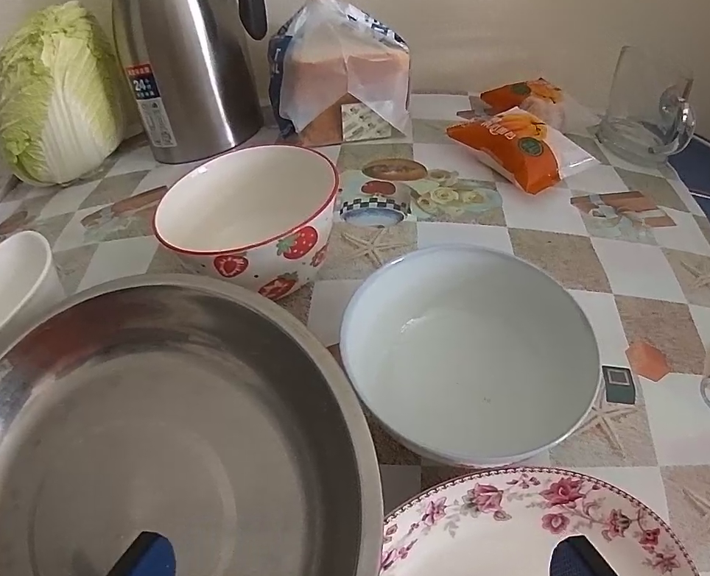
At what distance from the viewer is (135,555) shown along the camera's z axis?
8.1 cm

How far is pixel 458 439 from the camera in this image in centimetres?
19.8

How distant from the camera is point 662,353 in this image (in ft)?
0.796

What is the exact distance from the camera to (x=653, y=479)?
18.7 cm

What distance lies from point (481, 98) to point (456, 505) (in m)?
0.434

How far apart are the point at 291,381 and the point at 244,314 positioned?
38mm

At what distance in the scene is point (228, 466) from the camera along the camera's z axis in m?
0.182

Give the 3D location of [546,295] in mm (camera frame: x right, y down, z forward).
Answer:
(95, 0, 213)

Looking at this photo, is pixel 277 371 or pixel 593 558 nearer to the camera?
pixel 593 558

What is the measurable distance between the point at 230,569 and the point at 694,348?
309 millimetres

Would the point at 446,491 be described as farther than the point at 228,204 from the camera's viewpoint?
No

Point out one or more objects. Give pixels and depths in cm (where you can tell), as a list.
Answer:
- strawberry bowl (247,216): 32.8 cm
- glass mug (645,99)
- pale round bowl (468,348): 22.2 cm
- big steel basin (159,443): 19.1 cm
- bread bag (342,69): 35.6 cm

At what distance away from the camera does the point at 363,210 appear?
348 mm

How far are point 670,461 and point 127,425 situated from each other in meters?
0.292

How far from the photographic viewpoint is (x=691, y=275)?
29.1 cm

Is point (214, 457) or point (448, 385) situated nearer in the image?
point (214, 457)

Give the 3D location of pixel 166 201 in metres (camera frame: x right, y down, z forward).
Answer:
(-0.121, -0.062, 0.277)

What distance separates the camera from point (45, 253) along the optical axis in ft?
0.867
